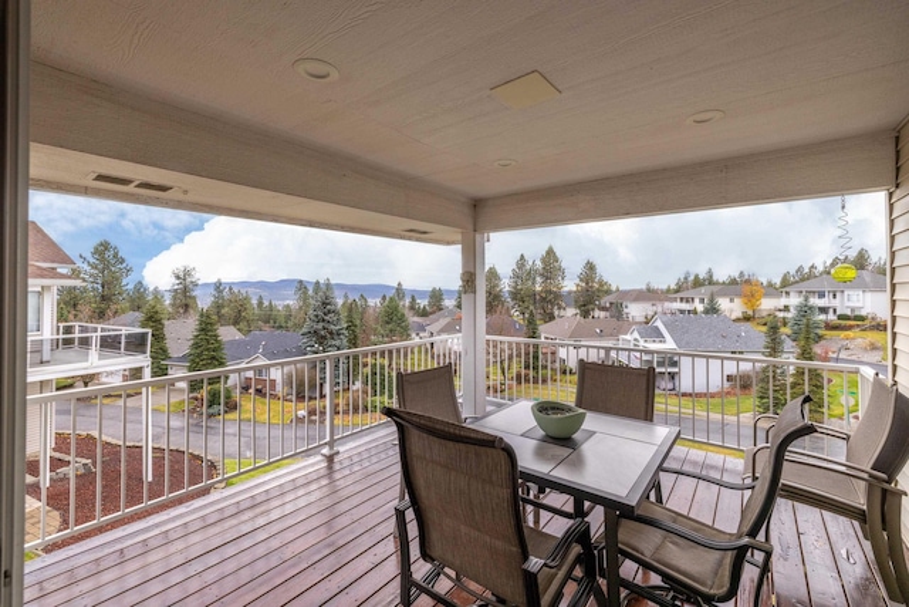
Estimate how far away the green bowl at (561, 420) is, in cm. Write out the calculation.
Edge pixels: (531, 413), (586, 413)
Actual size ≈ 30.2 cm
Size in pixels = 586 − 531 = 55 px
Focal length ≈ 390 px
Depth = focal length × actual size ÷ size in pixels = 390 × 30.2 ÷ 55 = 214.1 cm
